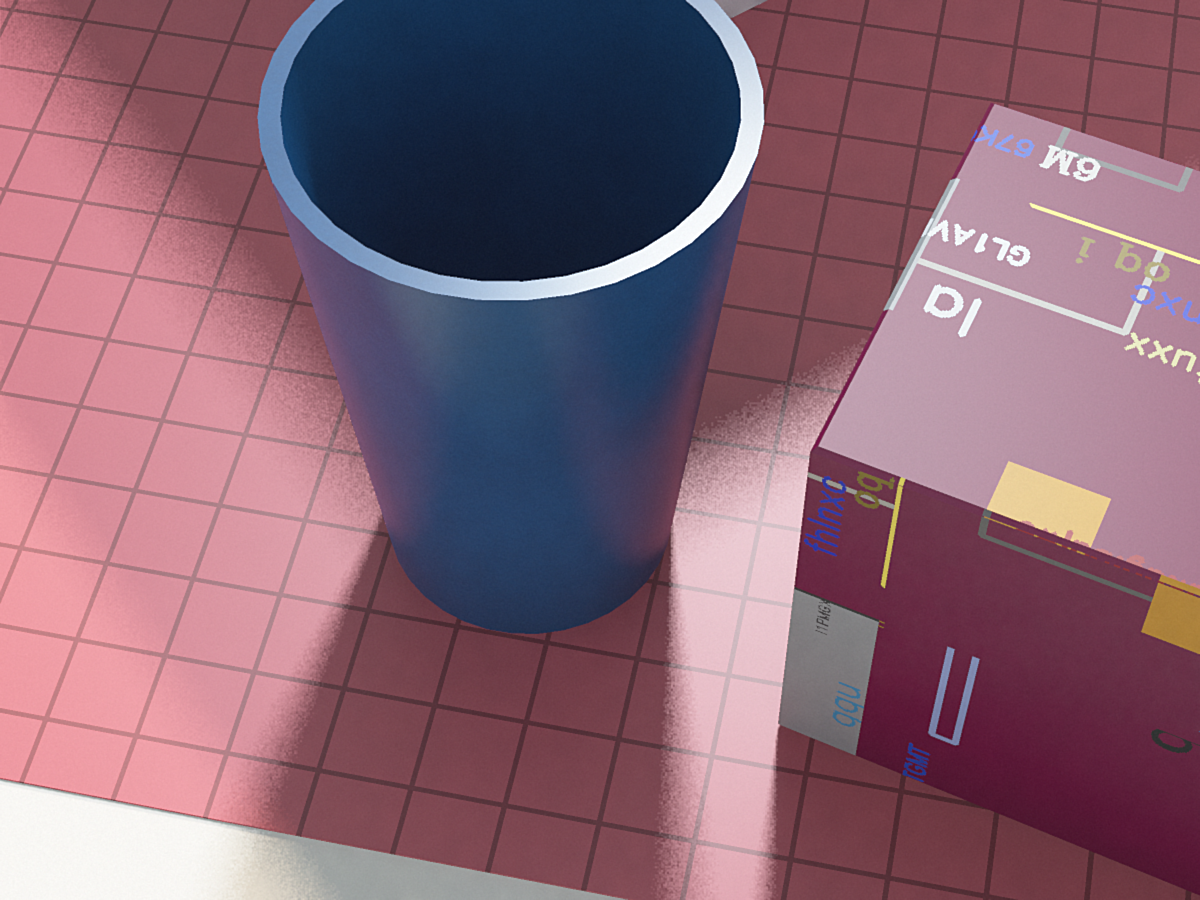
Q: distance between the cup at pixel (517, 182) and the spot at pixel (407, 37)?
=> The cup at pixel (517, 182) and the spot at pixel (407, 37) sit about 3.6 cm from each other.
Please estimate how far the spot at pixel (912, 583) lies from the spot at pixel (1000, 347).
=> The real-world distance between the spot at pixel (912, 583) and the spot at pixel (1000, 347) is approximately 3.4 cm.
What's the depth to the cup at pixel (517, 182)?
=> Along the camera's viewing axis, the cup at pixel (517, 182) is 37.4 cm out.
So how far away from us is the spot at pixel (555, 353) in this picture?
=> From the lens, the spot at pixel (555, 353) is about 31.5 cm away.
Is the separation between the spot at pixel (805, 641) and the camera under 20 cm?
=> no
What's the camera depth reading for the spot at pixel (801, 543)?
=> In camera coordinates, the spot at pixel (801, 543) has a depth of 33.6 cm.
